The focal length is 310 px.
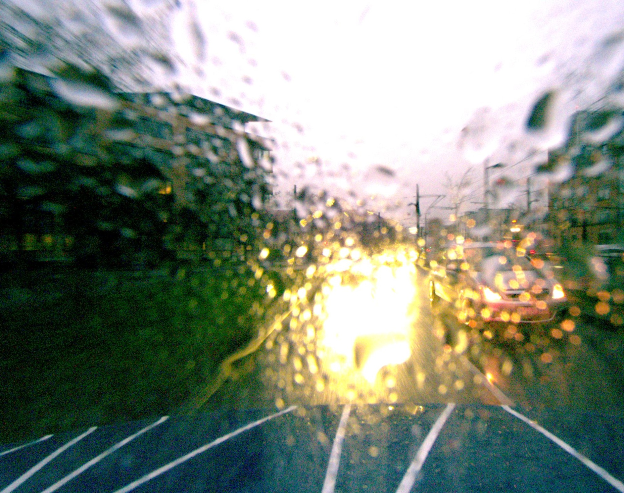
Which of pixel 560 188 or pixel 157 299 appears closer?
pixel 157 299

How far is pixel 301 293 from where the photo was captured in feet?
35.4

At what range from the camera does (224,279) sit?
51.1 feet

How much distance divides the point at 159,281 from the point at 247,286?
17.0ft

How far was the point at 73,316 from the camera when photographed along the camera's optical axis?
720 centimetres

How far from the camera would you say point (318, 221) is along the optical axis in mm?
42311

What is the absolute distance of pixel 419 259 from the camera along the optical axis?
31422 mm

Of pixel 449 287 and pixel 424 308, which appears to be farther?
pixel 424 308

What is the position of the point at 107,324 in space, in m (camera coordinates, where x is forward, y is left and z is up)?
(6.73, 4.03, -1.58)

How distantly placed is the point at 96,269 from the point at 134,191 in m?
5.33

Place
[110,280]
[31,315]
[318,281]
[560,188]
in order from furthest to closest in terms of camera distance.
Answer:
[560,188] > [110,280] > [318,281] > [31,315]

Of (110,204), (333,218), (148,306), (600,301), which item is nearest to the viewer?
(600,301)

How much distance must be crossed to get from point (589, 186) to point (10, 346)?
2470 inches

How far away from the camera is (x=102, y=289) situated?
494 inches

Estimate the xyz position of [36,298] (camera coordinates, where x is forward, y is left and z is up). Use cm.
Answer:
(1038, 820, -159)

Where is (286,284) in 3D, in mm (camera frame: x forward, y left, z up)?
(12727, 921, -1560)

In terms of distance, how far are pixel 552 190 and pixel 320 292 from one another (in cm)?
6194

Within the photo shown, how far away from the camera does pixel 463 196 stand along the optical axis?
54.4 feet

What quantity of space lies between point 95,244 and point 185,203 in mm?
22760

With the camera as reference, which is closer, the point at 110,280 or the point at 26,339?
the point at 26,339

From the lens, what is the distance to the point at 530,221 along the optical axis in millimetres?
27027

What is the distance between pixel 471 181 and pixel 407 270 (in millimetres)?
6808

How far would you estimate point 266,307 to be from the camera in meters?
8.23
